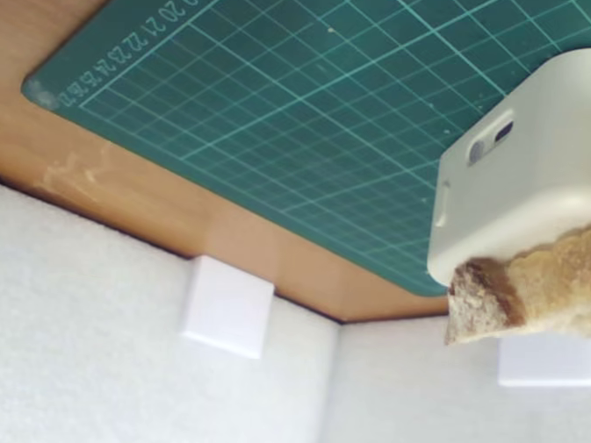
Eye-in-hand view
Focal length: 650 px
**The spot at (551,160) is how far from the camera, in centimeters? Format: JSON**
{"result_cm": 21.7}

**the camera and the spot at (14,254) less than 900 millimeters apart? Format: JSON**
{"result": true}

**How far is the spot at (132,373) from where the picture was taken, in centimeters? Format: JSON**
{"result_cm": 46.8}

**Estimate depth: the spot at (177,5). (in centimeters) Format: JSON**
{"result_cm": 25.1}

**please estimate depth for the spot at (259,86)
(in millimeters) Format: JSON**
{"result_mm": 286}

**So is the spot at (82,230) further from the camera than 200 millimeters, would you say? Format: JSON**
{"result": true}

